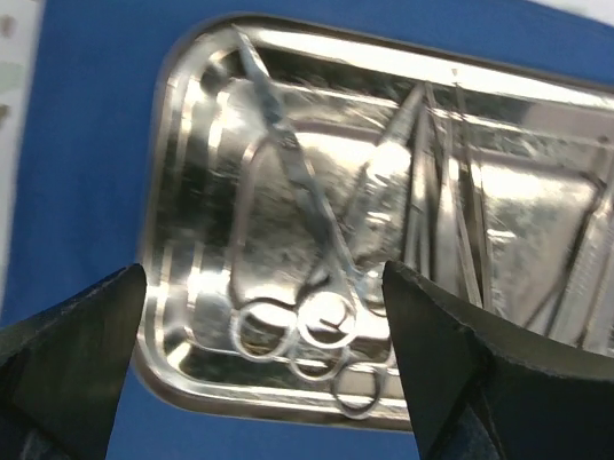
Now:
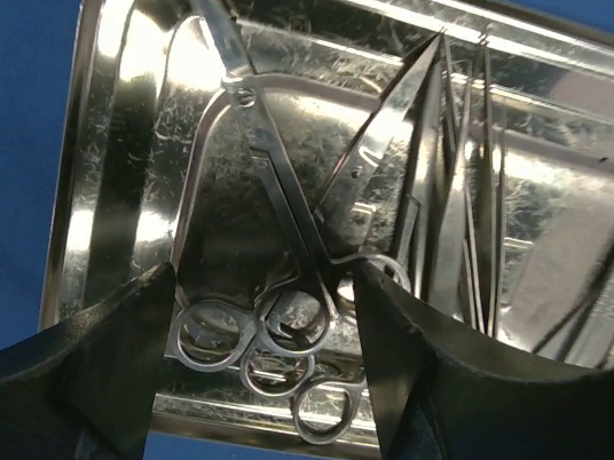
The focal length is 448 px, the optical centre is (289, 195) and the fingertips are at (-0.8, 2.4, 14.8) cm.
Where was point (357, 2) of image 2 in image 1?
[361, 64]
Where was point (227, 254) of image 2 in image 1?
[272, 263]
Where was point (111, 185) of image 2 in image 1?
[180, 215]
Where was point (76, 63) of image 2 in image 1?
[154, 123]
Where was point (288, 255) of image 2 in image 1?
[320, 262]
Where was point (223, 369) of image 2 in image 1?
[274, 359]
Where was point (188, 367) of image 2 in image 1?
[247, 360]
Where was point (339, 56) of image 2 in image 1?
[349, 103]
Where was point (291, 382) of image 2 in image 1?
[330, 368]
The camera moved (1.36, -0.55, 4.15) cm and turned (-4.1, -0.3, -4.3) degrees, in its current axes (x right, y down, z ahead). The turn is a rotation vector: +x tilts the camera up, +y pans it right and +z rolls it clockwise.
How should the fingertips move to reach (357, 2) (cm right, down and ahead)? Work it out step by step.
Same point in image 1: (361, 64)
Lens distortion: small
Corrected for the turn = (361, 64) rotated by (4.1, 0.3, 4.3) degrees = (376, 34)
Parallax in y = 34 - 2 = 32 px
Pixels from centre = 34 - 195 = -161 px
Depth = (focal length · move down - pixels from centre · move ahead) / parallax = (448 · (-0.55) - (-161) · 4.15) / 32 = (-246.4 - (-668.15)) / 32 = 421.75 / 32 = 13.2 cm
Right of the camera = (x - centre x) · depth / focal length = (357 - 289) · 13.2 / 448 = 2.0 cm
Down from the camera = (y - centre y) · depth / focal length = (2 - 195) · 13.2 / 448 = -5.7 cm
From the fingertips = (right, down, depth) - fingertips = (2.0, -5.7, 13.2) - (-0.8, 2.4, 14.8) = (2.8, -8.1, -1.6) cm
Would closing now pinch that exact spot? no
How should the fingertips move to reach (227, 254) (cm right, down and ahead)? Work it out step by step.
Same point in image 1: (272, 263)
Lens distortion: small
Corrected for the turn = (272, 263) rotated by (4.1, 0.3, 4.3) degrees = (271, 229)
Parallax in x = 271 - 227 = 44 px
Pixels from centre = 271 - 289 = -18 px
Depth = (focal length · move right - pixels from centre · move ahead) / parallax = (448 · 1.36 - (-18) · 4.15) / 44 = (609.28 - (-74.7)) / 44 = 683.98 / 44 = 15.5 cm
Right of the camera = (x - centre x) · depth / focal length = (227 - 289) · 15.5 / 448 = -2.1 cm
Down from the camera = (y - centre y) · depth / focal length = (254 - 195) · 15.5 / 448 = 2.0 cm
From the fingertips = (right, down, depth) - fingertips = (-2.1, 2.0, 15.5) - (-0.8, 2.4, 14.8) = (-1.3, -0.4, 0.7) cm
Would closing now pinch that exact spot? maybe
